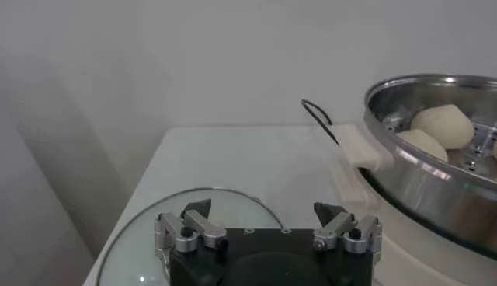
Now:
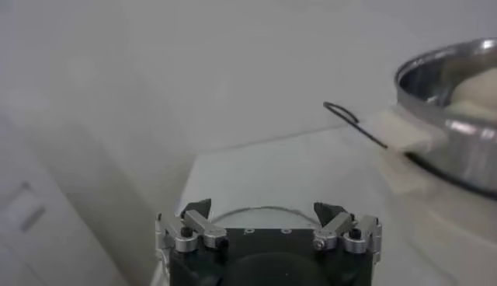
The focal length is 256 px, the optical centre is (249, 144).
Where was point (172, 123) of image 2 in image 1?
[148, 91]
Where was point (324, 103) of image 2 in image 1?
[302, 101]
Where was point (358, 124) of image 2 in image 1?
[329, 126]
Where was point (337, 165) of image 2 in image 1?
[301, 162]
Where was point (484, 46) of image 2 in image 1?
[448, 80]
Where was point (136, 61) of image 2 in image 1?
[118, 20]
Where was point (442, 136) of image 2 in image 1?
[390, 159]
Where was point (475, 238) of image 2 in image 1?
[398, 250]
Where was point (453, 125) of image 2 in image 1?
[401, 152]
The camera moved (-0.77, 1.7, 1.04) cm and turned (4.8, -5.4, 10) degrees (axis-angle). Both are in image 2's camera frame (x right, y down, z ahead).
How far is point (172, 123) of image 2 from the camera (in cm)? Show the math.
Match in image 1: (148, 91)
Lens distortion: small
Without the rotation = (148, 91) rotated by (-4.8, 5.4, -10) degrees = (170, 130)
Shift in y = 130 - 123 = 7 px, too small to triangulate
Estimated depth ≈ 66.6 cm
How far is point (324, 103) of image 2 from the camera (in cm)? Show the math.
Match in image 1: (302, 101)
Lens distortion: small
Without the rotation = (302, 101) rotated by (-4.8, 5.4, -10) degrees = (320, 111)
Shift in y = 111 - 103 = 8 px, too small to triangulate
Estimated depth ≈ 65.7 cm
